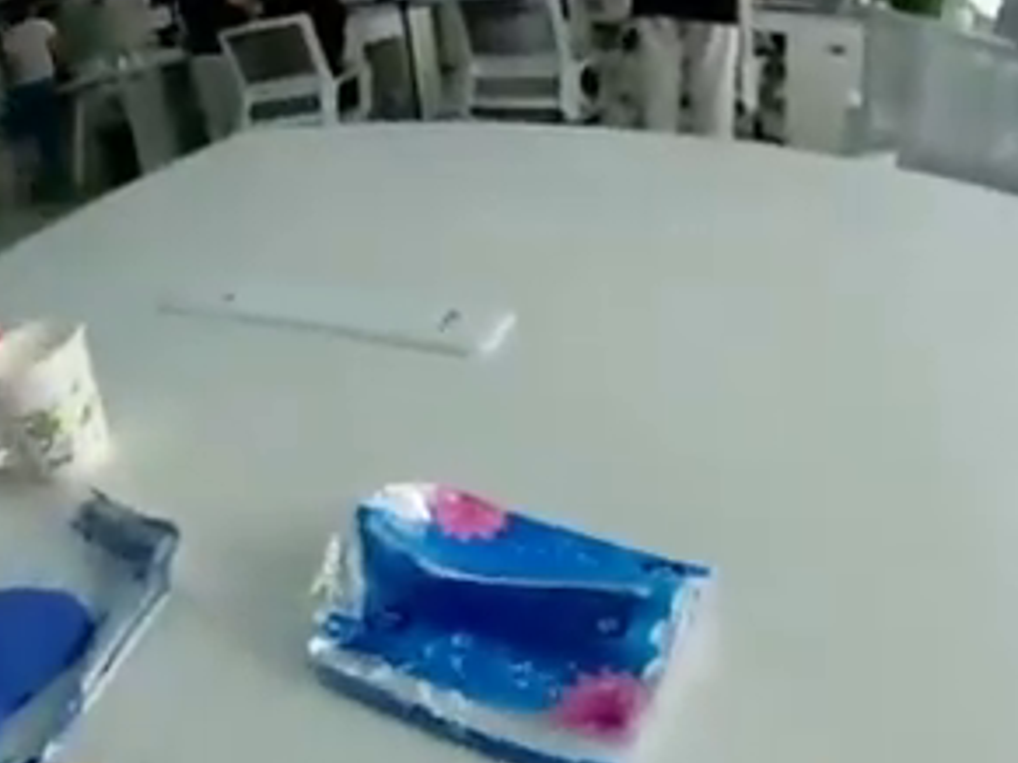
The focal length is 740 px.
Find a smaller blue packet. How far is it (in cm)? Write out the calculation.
Location: (509, 631)
Edge pixels: (319, 573), (663, 681)
Span in the image = sqrt((663 - 319)^2 + (681 - 573)^2) = 361 px
Physical span: about 13.5 cm
Distance = focal length * physical span / span in the image = 740 * 13.5 / 361 = 27.7 cm
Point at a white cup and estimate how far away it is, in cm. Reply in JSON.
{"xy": [33, 376], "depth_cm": 35.7}
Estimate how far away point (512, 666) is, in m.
0.263
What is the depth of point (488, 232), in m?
0.621
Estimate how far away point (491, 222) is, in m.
0.643
